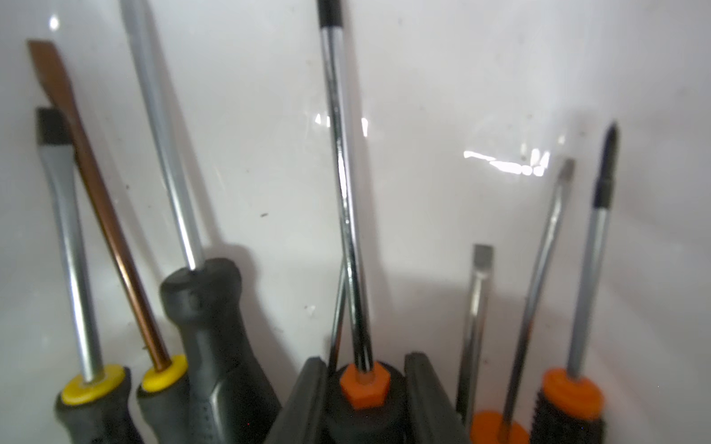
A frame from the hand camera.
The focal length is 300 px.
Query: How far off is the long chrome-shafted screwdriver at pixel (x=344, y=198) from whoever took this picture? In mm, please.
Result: The camera is 83 mm from the long chrome-shafted screwdriver at pixel (x=344, y=198).
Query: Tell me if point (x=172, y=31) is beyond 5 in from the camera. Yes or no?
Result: no
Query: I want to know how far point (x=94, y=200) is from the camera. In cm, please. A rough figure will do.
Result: 9 cm, roughly.
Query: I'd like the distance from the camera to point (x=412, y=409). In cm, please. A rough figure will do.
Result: About 8 cm.
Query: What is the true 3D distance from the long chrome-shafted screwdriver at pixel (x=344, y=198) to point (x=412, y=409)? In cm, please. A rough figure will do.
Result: About 5 cm, straight-line.
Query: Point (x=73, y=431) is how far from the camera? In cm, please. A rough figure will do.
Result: That's 9 cm.
